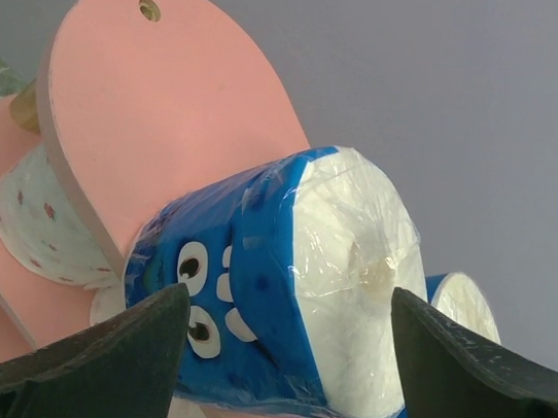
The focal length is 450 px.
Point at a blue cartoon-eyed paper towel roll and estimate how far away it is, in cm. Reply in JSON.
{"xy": [285, 245], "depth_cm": 14.5}
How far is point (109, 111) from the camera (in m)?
0.22
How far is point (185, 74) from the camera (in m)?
0.26
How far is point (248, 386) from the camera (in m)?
0.16
